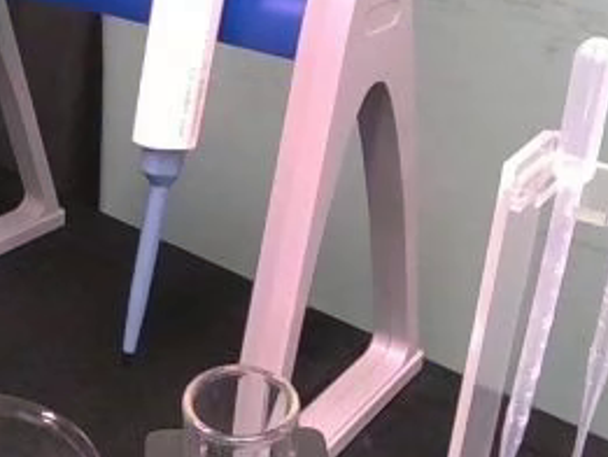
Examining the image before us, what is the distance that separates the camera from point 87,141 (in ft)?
3.575

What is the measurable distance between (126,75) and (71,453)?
0.796 meters

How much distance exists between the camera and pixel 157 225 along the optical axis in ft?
1.318

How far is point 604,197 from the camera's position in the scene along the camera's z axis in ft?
1.102

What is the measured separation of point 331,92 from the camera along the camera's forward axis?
1.173 ft

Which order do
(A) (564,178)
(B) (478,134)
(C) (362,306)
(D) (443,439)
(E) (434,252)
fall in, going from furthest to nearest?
(C) (362,306) → (E) (434,252) → (B) (478,134) → (D) (443,439) → (A) (564,178)

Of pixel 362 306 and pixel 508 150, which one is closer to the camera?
pixel 508 150

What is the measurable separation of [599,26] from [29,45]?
0.574m

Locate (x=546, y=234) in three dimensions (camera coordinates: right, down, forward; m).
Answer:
(0.093, 0.002, 0.376)

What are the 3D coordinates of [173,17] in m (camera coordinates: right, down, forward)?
(-0.052, -0.085, 0.363)

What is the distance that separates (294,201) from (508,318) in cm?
9.3

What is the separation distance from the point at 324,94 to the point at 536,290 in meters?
0.115

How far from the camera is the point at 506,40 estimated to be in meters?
0.778

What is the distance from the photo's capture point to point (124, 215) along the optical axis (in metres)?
1.134

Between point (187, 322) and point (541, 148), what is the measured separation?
286 millimetres

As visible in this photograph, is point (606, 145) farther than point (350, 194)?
No

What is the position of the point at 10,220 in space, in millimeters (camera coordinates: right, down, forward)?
(-210, -5, 637)

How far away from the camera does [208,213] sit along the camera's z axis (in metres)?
1.053

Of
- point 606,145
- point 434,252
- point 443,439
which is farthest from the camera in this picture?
point 434,252

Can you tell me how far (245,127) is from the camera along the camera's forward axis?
0.971 metres

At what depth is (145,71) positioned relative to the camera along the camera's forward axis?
0.373 metres

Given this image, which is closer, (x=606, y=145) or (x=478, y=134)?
(x=606, y=145)

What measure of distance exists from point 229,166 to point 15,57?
1.476 ft
